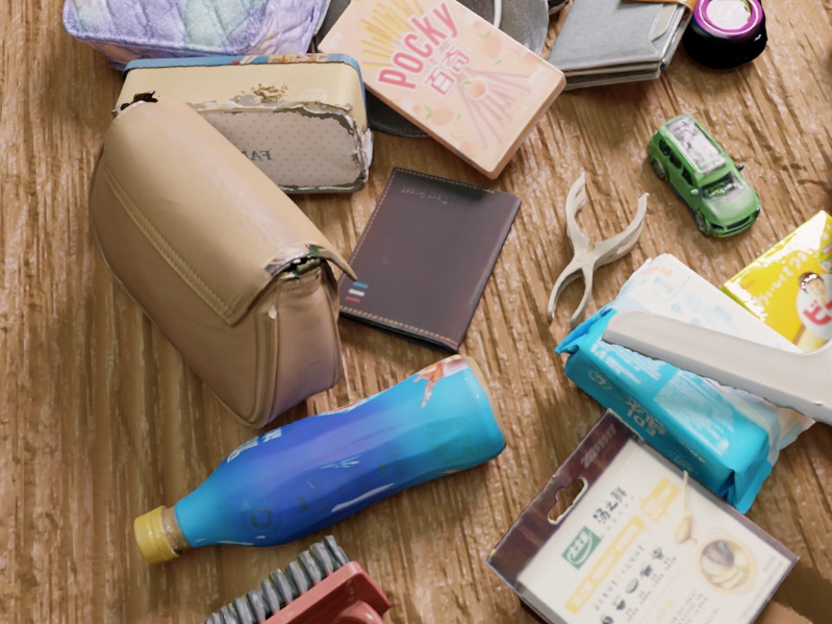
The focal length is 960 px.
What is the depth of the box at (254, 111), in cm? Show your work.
Edge pixels: (113, 110), (365, 101)
Actual size ≈ 17.5 cm
Apparent size = √((365 − 113)² + (110 − 101)²) = 252 px
Distance from the camera = focal length × actual size / apparent size = 960 × 17.5 / 252 = 66.7 cm
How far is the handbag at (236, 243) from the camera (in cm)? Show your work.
Edge pixels: (110, 123), (334, 386)
Actual size ≈ 21.4 cm
Apparent size = √((334 − 110)² + (386 − 123)²) = 345 px
Distance from the camera = focal length × actual size / apparent size = 960 × 21.4 / 345 = 59.5 cm
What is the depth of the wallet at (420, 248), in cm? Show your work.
Edge pixels: (459, 181), (394, 333)
Actual size ≈ 11.2 cm
Apparent size = √((459 − 394)² + (333 − 181)²) = 165 px
Distance from the camera = focal length × actual size / apparent size = 960 × 11.2 / 165 = 65.2 cm
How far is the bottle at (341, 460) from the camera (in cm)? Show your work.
Edge pixels: (137, 547), (490, 401)
Actual size ≈ 22.4 cm
Apparent size = √((490 − 137)² + (547 − 401)²) = 382 px
Distance from the camera = focal length × actual size / apparent size = 960 × 22.4 / 382 = 56.3 cm
